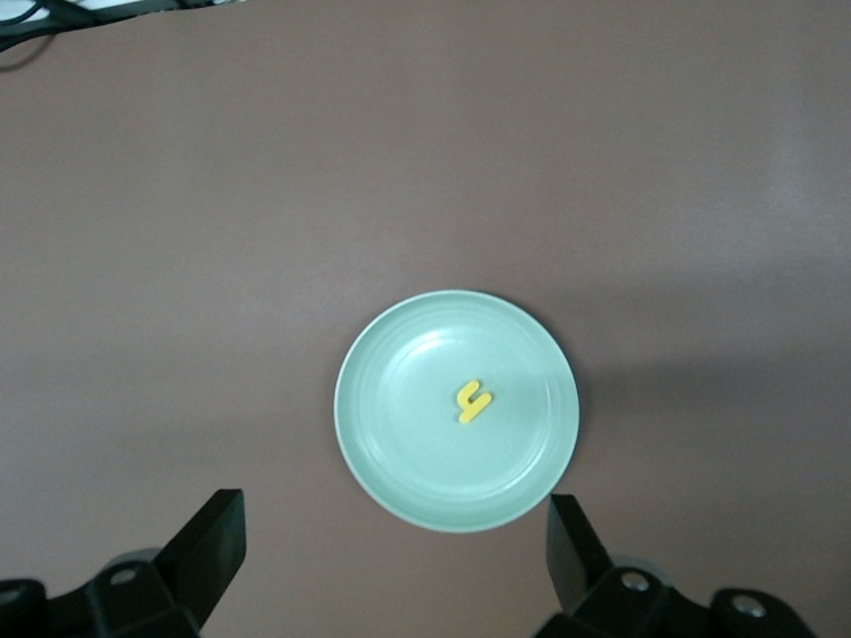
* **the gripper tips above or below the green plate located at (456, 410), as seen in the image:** below
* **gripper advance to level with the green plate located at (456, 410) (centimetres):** 27.0
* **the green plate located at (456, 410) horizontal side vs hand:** right
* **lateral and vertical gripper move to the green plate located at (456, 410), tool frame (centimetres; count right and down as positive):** (3.3, 3.4)
